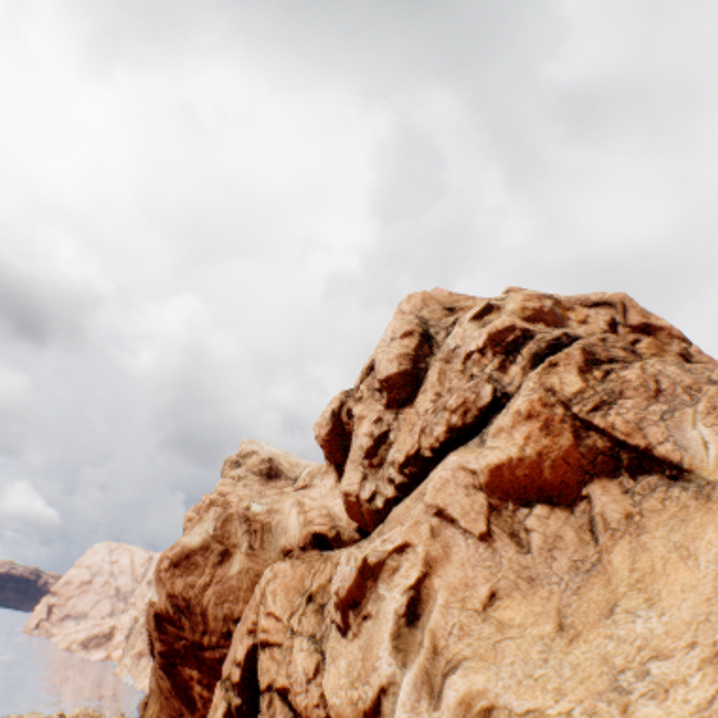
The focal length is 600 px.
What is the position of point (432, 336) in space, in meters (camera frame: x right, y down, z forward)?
(2.94, -0.86, 26.23)

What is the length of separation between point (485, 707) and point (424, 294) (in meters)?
19.7

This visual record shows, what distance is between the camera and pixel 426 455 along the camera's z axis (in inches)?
894

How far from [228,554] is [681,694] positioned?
77.7 ft

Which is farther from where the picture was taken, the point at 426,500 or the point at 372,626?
the point at 426,500

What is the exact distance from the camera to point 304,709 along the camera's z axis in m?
18.1

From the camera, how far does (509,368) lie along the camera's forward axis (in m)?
23.5

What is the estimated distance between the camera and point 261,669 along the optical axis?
21.0 metres

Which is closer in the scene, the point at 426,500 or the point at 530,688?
the point at 530,688

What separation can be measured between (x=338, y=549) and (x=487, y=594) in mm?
9119

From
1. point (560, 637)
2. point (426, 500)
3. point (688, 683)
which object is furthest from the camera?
point (426, 500)

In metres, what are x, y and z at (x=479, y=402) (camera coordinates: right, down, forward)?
(4.18, 1.65, 22.50)

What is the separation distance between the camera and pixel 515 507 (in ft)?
65.7

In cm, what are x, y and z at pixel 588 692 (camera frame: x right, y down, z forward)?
(514, 769, 1451)

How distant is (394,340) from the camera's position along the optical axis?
2530 cm

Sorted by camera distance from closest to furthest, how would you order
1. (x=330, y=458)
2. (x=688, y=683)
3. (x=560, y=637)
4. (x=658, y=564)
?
(x=688, y=683), (x=560, y=637), (x=658, y=564), (x=330, y=458)

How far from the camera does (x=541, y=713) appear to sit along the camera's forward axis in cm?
1420

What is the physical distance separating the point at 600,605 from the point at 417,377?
1056 cm

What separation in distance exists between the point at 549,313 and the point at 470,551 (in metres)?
11.6

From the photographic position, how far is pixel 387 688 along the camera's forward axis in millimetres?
15911

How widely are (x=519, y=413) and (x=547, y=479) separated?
2292mm

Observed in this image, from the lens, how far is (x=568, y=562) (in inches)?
738
